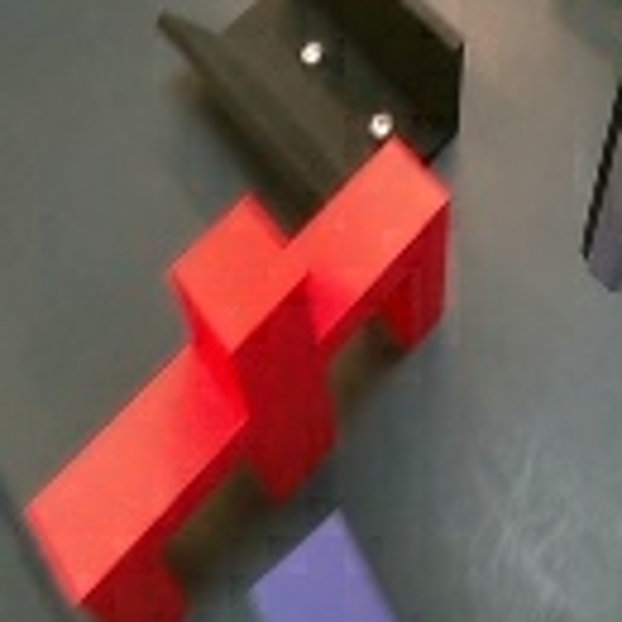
Input: Work out how far the point at (217, 31) is from the camera's viewpoint.
Output: 40.6 cm
Input: which is nearer, the point at (83, 150) or the point at (279, 409)
Output: the point at (279, 409)
Input: i need the depth for the point at (533, 351)
Output: 31.5 cm
Input: Give me the range from the camera to the point at (576, 461).
Output: 29.5 cm
Input: Seen from the camera, which is farther off, the point at (409, 236) or the point at (471, 409)?
Output: the point at (471, 409)
